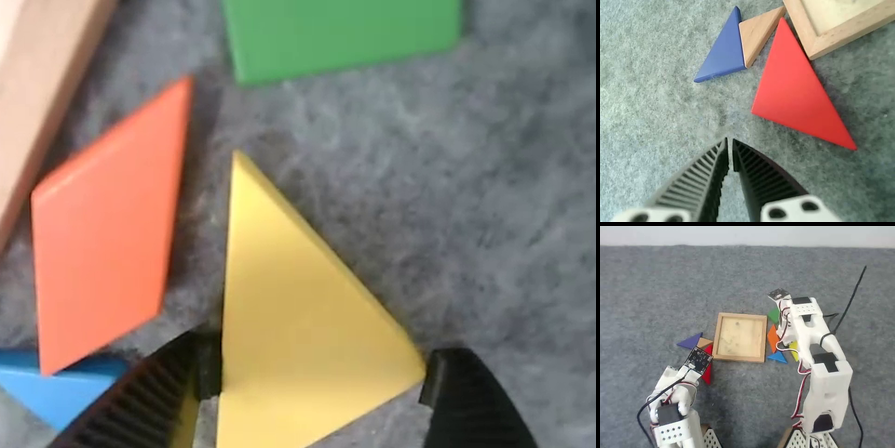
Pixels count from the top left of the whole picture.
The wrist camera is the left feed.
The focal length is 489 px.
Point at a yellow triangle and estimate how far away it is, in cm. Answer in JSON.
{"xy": [293, 326], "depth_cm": 10.9}
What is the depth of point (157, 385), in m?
0.099
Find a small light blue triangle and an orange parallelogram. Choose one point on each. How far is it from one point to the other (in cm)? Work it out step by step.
Small light blue triangle: pixel (50, 383), depth ≈ 12.0 cm
Orange parallelogram: pixel (111, 231), depth ≈ 9.7 cm
Gap in the image plane ≈ 4.2 cm
Depth gap = 12.0 - 9.7 = 2.3 cm
Distance = √(gap in the image plane² + depth gap²) = √(4.2² + 2.3²) = 4.8 cm
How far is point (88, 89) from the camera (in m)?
0.093
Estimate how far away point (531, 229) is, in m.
0.103
